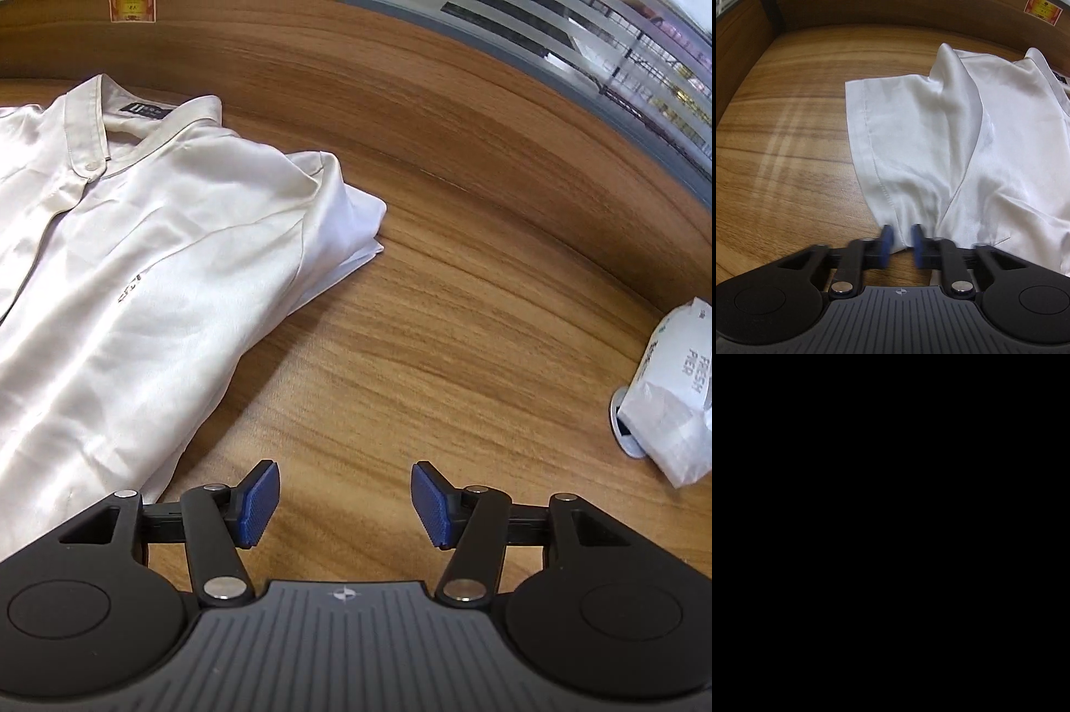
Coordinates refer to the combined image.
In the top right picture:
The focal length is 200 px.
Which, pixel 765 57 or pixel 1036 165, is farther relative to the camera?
pixel 765 57

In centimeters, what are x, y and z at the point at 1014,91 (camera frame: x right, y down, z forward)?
(13.7, -10.0, 18.6)

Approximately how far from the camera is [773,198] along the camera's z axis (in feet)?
0.55

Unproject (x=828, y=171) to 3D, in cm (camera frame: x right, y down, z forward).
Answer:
(-5.7, -0.5, 17.4)

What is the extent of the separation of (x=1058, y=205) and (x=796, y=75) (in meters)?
0.33

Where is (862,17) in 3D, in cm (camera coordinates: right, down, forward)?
(-5.2, -25.3, 24.6)

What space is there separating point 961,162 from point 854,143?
94 millimetres

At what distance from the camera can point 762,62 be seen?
0.779 feet

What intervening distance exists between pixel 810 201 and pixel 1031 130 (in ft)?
0.74

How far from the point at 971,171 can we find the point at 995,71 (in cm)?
13.7

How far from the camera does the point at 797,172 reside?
0.573ft

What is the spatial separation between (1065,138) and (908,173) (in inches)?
7.50

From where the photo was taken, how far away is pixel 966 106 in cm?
15.6

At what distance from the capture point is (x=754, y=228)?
0.16 m

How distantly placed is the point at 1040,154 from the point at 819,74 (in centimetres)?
26.3

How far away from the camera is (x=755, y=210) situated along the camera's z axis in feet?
0.54

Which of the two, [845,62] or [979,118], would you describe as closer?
[979,118]

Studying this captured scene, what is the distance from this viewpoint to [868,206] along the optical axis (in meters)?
0.16

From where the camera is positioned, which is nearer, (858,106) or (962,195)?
(962,195)

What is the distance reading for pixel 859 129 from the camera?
185 mm

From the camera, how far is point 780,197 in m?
0.17
